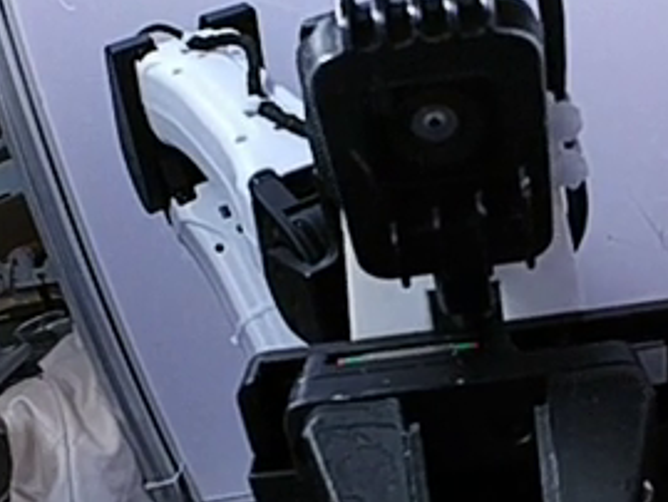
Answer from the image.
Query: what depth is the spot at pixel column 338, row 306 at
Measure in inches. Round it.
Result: ~11 inches
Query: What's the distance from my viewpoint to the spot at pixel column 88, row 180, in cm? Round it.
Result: ~71 centimeters
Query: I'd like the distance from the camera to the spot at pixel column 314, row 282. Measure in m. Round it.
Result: ~0.28 meters
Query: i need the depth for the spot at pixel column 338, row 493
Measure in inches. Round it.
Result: ~6 inches
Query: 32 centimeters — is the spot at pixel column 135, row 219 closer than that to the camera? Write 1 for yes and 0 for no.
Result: 0
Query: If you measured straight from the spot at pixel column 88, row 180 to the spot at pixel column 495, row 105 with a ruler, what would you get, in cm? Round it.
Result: ~63 centimeters
